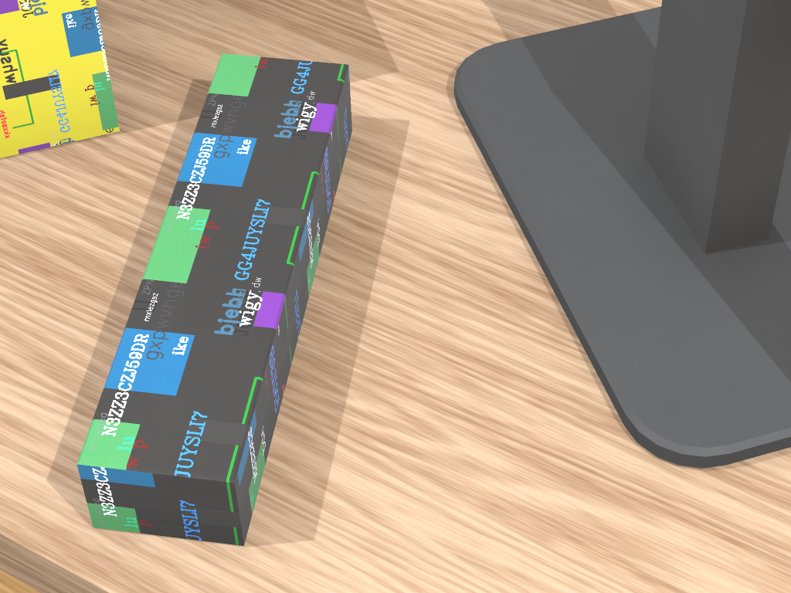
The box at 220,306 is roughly 2.3 inches across.
